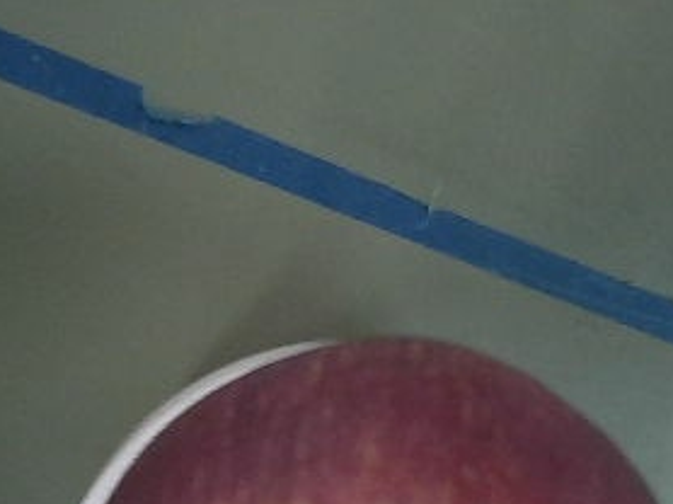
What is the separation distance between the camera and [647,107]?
0.281 m

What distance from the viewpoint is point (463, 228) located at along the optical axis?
0.897ft

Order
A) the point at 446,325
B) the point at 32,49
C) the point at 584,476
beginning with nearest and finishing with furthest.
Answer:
1. the point at 584,476
2. the point at 32,49
3. the point at 446,325

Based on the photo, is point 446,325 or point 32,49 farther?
point 446,325

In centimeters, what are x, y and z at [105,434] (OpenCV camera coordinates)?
(-5.4, 4.3, 25.9)

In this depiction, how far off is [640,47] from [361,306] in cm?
9.1

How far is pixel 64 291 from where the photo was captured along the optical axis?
253 mm

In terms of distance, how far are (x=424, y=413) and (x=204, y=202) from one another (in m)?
0.148

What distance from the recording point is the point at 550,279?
0.280 metres

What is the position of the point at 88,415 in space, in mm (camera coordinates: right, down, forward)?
(-57, 38, 258)

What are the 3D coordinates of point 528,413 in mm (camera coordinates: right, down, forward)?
(21, 18, 125)

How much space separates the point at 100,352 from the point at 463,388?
0.489 feet

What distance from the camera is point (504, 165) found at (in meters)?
0.274

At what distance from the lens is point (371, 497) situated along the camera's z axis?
0.356 ft

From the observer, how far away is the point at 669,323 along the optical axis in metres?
0.289

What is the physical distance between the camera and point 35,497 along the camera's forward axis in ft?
0.845

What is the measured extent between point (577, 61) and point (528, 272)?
0.051m

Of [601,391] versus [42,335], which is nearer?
[42,335]

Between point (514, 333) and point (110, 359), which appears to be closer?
point (110, 359)

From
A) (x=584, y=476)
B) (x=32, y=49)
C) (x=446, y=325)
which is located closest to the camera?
(x=584, y=476)

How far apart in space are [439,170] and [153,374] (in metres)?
0.082

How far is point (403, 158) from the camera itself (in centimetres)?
26.8

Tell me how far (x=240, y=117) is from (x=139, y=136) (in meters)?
0.023
